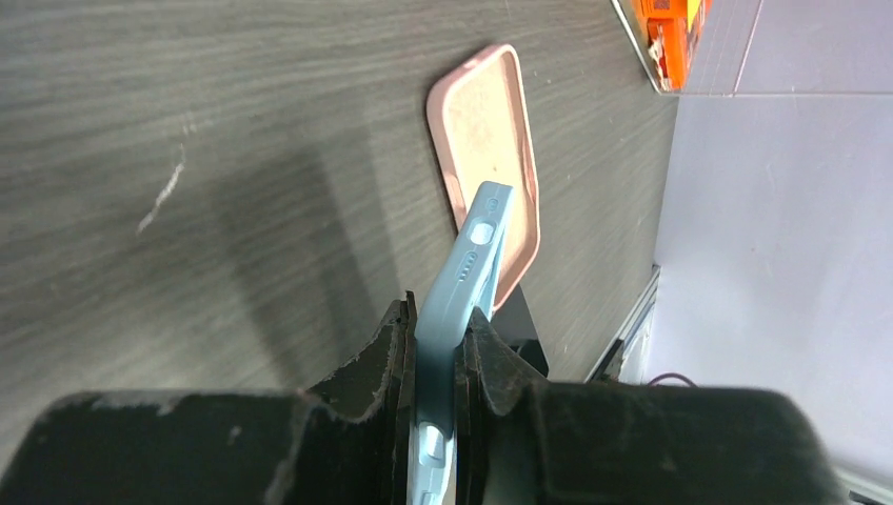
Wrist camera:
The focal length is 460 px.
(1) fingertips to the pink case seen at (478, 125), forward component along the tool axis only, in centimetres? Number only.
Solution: 13.2
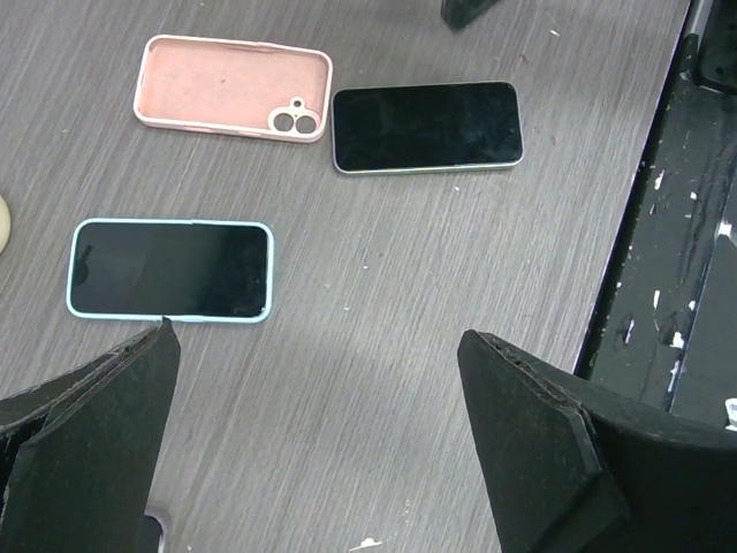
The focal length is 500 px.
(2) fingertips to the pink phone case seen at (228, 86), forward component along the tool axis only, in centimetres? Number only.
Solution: 29.2
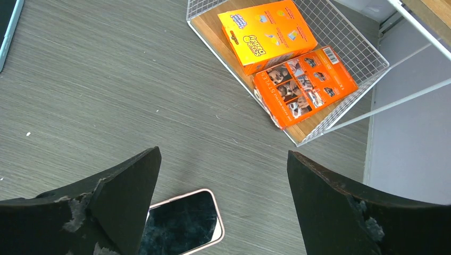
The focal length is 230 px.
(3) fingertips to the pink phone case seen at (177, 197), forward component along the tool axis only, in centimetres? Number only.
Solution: 4.7
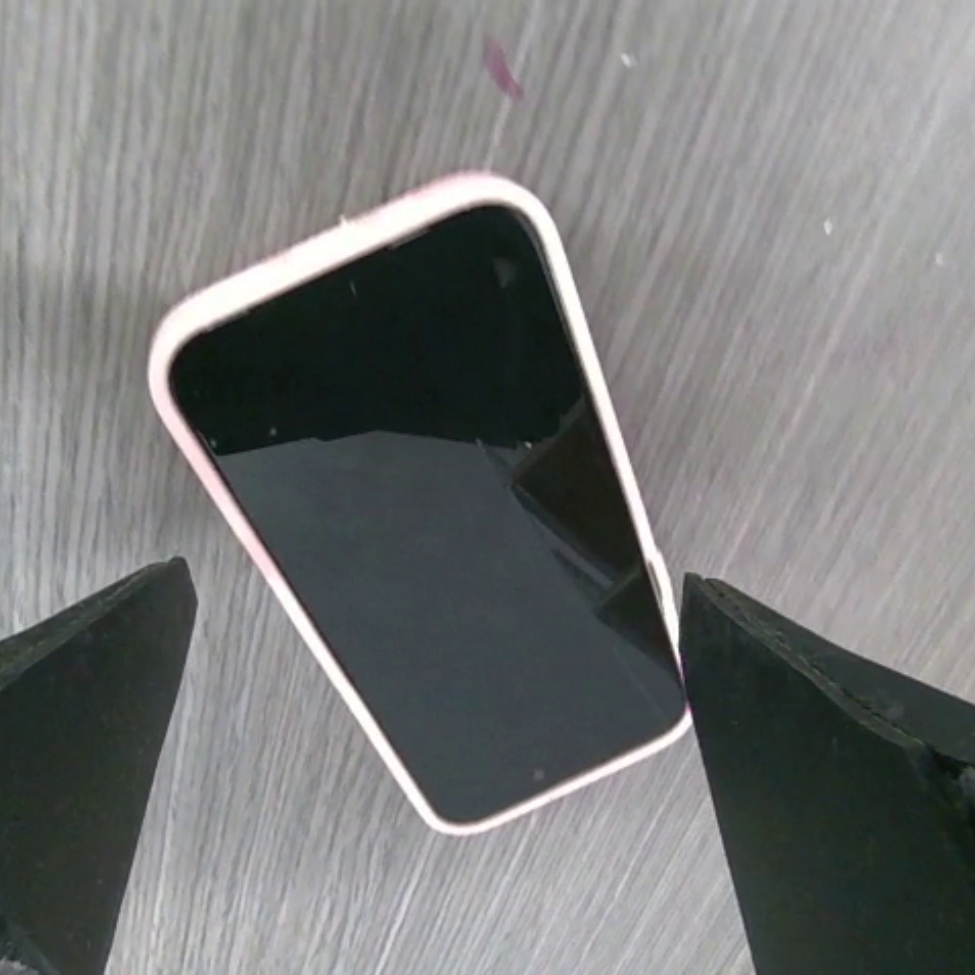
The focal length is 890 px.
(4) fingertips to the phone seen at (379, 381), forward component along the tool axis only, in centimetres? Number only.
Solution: 3.5
